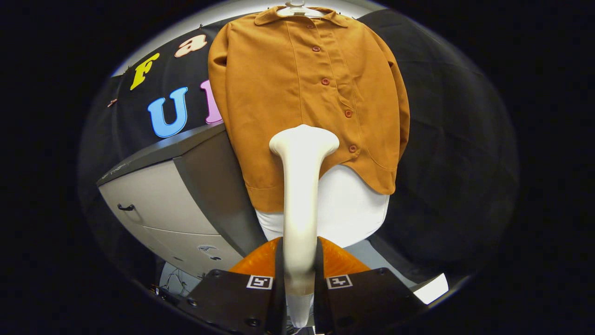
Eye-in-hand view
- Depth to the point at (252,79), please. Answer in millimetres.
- About 222mm
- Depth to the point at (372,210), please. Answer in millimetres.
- About 394mm
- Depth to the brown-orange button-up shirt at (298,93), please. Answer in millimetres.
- About 251mm
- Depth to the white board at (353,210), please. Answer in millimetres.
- About 375mm
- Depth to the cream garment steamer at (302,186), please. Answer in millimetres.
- About 143mm
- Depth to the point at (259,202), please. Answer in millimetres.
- About 313mm
